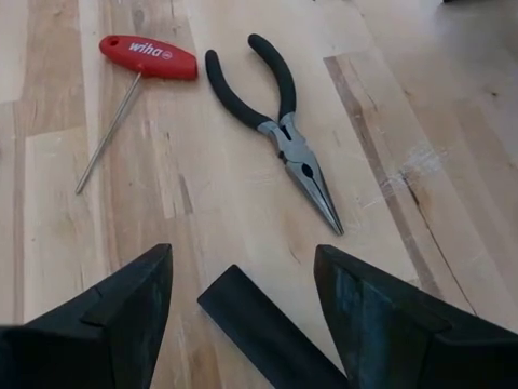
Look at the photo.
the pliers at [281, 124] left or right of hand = right
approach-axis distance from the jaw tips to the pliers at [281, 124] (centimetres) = 13
